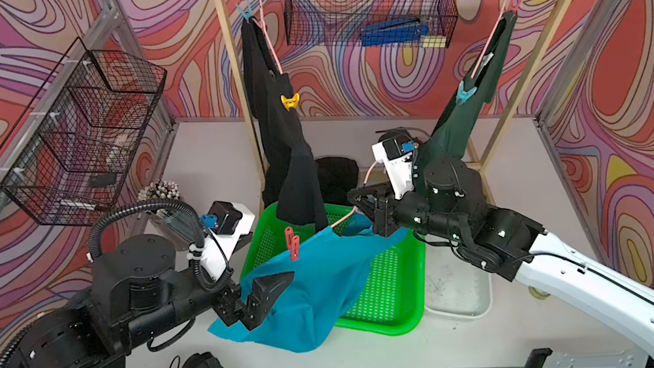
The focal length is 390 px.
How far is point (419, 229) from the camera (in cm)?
58.4
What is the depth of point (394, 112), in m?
1.258
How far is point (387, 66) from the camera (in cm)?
113.7
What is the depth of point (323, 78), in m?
1.166
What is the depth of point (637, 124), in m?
0.878
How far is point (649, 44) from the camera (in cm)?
84.2
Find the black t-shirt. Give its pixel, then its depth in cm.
(295, 185), 68.1 cm
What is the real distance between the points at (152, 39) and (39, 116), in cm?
40.6
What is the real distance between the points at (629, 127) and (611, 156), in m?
0.088
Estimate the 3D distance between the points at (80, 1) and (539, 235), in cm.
99.7
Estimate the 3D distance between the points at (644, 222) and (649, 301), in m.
0.534
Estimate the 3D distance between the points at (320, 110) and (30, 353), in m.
0.974
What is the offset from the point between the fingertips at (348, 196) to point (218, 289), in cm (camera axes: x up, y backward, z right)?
-9.2, 20.4, -16.2
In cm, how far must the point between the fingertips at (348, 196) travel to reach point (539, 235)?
29.8
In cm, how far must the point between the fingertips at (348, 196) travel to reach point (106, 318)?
39.1
